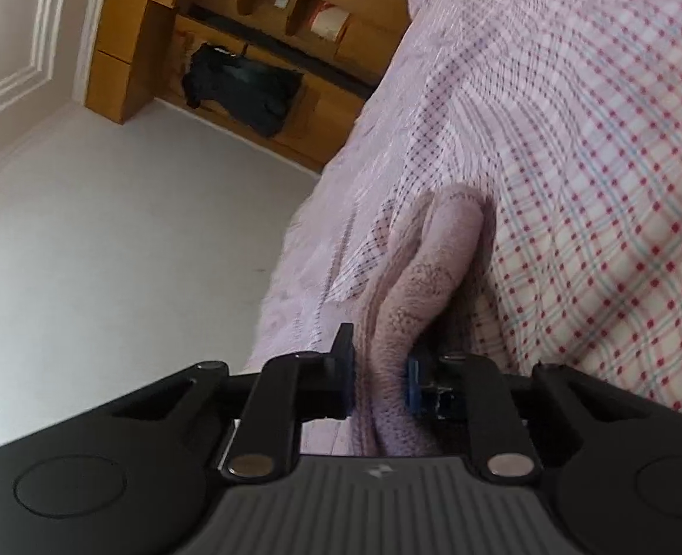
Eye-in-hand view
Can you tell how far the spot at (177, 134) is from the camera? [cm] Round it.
about 383 centimetres
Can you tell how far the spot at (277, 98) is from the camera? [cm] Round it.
about 330 centimetres
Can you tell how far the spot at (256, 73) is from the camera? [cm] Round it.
about 324 centimetres
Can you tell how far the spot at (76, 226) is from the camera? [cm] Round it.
about 267 centimetres
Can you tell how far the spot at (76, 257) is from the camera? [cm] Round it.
about 253 centimetres
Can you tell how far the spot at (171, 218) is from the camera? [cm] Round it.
about 313 centimetres
